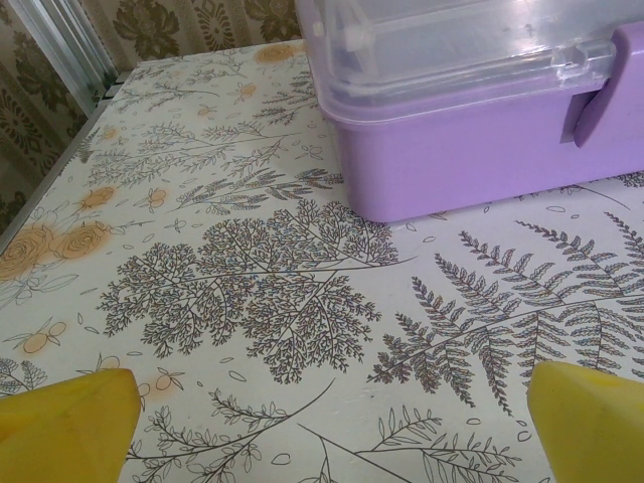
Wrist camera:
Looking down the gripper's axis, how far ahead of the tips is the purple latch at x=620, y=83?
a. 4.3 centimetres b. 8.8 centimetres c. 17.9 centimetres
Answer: b
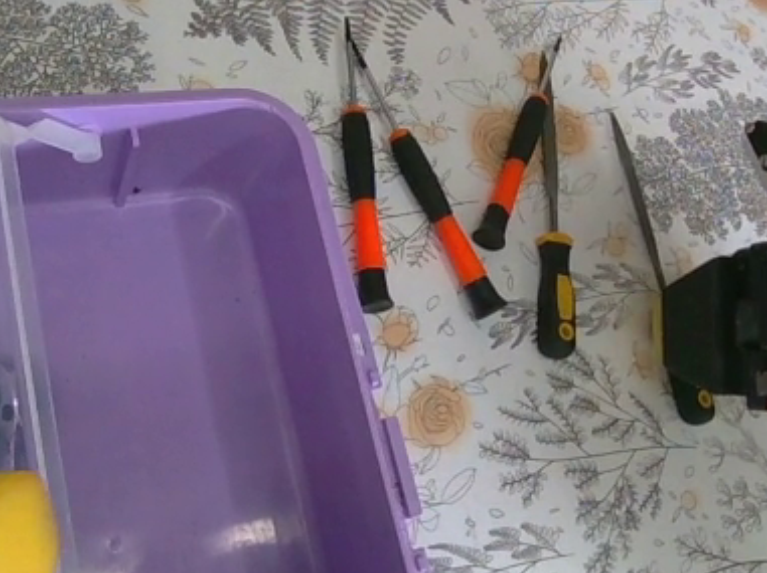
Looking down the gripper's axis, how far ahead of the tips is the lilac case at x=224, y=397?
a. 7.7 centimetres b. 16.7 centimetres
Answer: b
